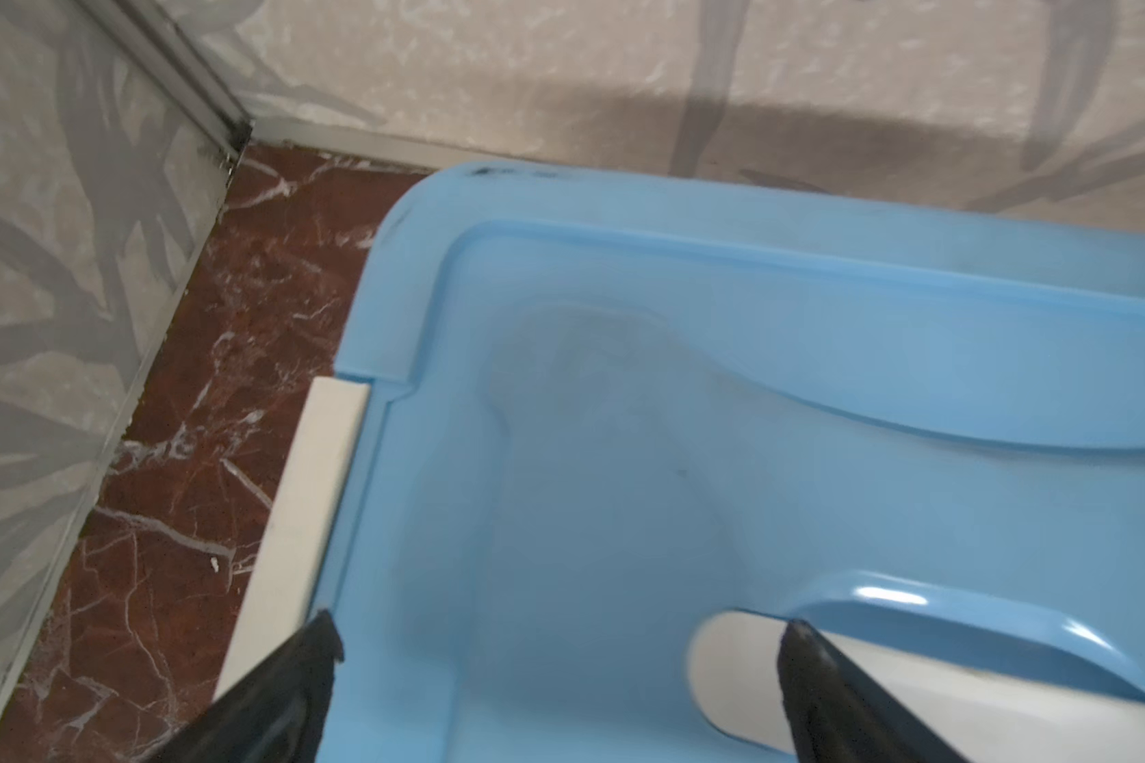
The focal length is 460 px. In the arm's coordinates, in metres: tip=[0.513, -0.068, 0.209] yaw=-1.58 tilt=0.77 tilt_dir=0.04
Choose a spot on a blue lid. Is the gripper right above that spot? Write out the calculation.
Blue lid: pixel (866, 417)
Where the gripper would land: (554, 636)
Error right in the picture ≈ 0.082 m
Error up in the picture ≈ 0.049 m
Picture right, in the arm's axes = (cos(yaw), sin(yaw)) = (cos(-1.58), sin(-1.58)) = (-0.009, -1.000)
Picture up, in the arm's axes = (-sin(yaw), cos(yaw)) = (1.000, -0.009)
Move = error right * picture right + error up * picture up = 0.082 * (-0.009, -1.000) + 0.049 * (1.000, -0.009) = (0.048, -0.082) m
New position = tip + move = (0.513, -0.068) + (0.048, -0.082) = (0.561, -0.150) m
Distance to move = sqrt(0.048^2 + (-0.082)^2) = 0.095 m
Lined up (within 0.02 m)? 0.095 >= 0.02, so no
